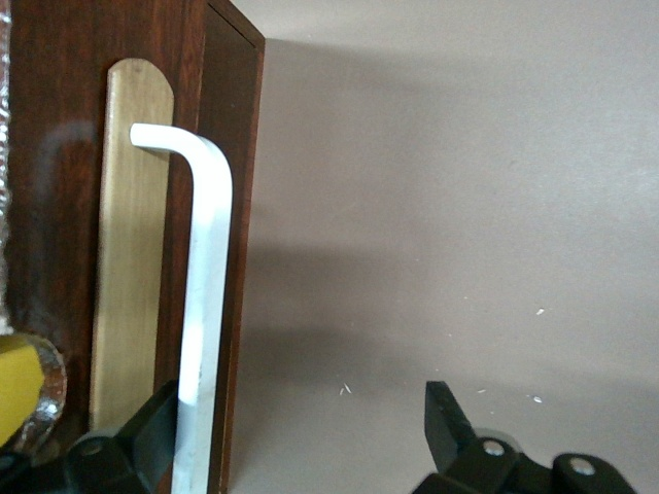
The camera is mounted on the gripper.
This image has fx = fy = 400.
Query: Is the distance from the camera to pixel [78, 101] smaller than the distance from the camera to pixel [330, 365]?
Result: Yes.
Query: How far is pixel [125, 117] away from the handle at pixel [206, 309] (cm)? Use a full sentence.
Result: As the crow flies, pixel [125, 117] to the handle at pixel [206, 309] is 7.2 cm.
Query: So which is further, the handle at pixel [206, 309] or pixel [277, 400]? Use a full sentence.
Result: Ranking the handle at pixel [206, 309] and pixel [277, 400] by depth, the farther comes out as pixel [277, 400].
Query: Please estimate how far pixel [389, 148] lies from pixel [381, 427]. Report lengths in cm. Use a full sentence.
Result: The vector from pixel [389, 148] to pixel [381, 427] has a length of 18.9 cm.
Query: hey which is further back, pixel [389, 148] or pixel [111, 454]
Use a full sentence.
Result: When pixel [389, 148] and pixel [111, 454] are compared by camera distance, the farther is pixel [389, 148].
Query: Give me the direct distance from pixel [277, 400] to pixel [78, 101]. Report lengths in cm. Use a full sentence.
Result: Between pixel [277, 400] and pixel [78, 101], the distance is 23.6 cm.
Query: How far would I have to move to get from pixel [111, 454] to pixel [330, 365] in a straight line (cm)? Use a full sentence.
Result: Measured in 3D, the distance from pixel [111, 454] to pixel [330, 365] is 19.1 cm.
